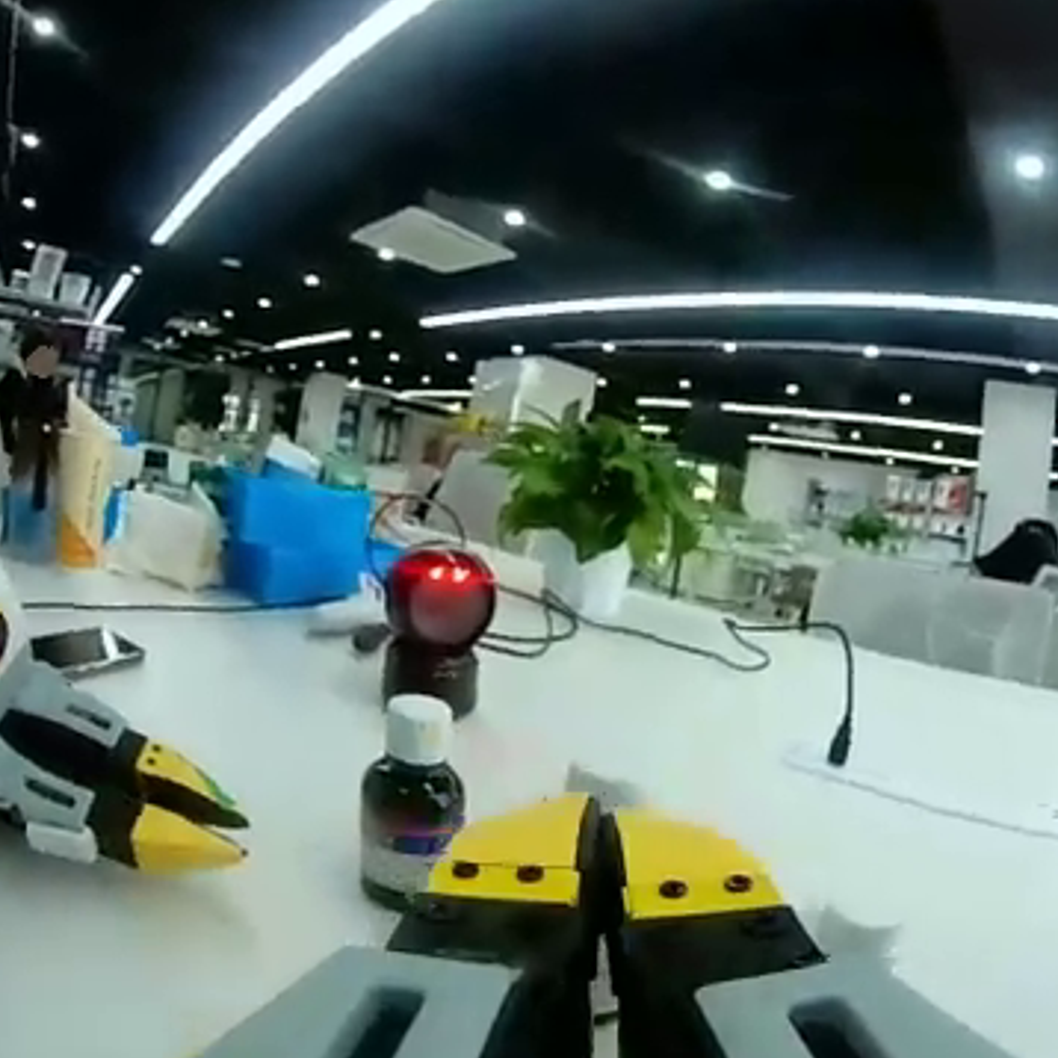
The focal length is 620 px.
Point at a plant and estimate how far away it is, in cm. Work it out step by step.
Location: (598, 483)
Edges: (512, 489), (693, 489)
Span in the image = 693 - 512 = 181 px
Real span ~ 26.8 cm
Distance = focal length * real span / span in the image = 620 * 26.8 / 181 = 91.8 cm
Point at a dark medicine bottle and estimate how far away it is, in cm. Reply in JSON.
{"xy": [412, 793], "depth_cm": 22.8}
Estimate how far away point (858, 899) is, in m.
0.28
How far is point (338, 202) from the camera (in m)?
3.87
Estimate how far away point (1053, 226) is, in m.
2.55
